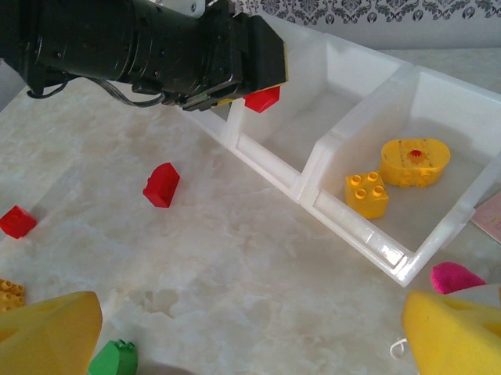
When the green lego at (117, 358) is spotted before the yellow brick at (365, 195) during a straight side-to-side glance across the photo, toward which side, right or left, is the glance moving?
Right.

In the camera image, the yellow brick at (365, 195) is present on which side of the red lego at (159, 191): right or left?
Right.

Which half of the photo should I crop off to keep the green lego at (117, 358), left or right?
Right.

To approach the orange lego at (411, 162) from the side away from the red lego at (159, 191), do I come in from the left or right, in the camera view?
Right.

